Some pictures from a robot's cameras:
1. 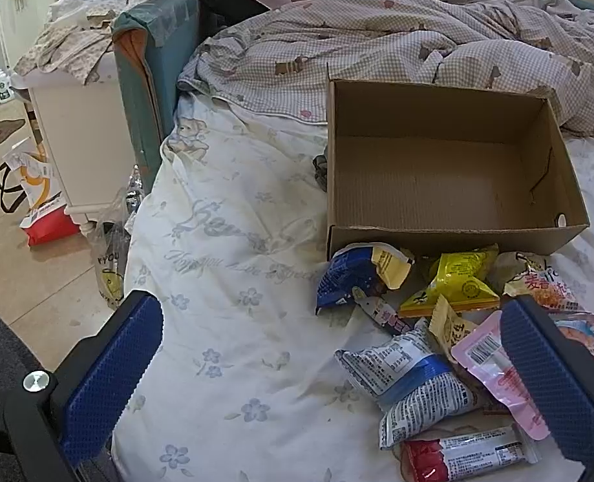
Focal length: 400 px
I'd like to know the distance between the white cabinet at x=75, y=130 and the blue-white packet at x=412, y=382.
37.8 in
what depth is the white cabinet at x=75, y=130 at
34.5 in
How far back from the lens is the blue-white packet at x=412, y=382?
11.0 in
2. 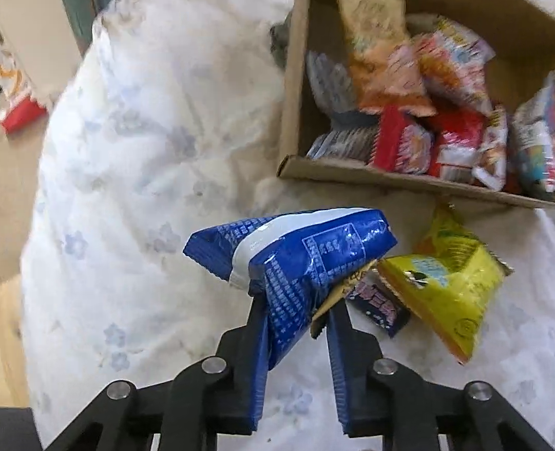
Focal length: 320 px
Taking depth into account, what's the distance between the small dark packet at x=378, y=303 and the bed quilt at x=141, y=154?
8.4 in
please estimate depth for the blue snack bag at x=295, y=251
4.3 in
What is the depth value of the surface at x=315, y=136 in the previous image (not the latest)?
26.0 in
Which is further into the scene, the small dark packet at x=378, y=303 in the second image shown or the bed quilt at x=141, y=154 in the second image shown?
the bed quilt
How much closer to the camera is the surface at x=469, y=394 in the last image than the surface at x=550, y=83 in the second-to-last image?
19.5 in
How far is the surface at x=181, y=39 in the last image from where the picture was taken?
12.2 in
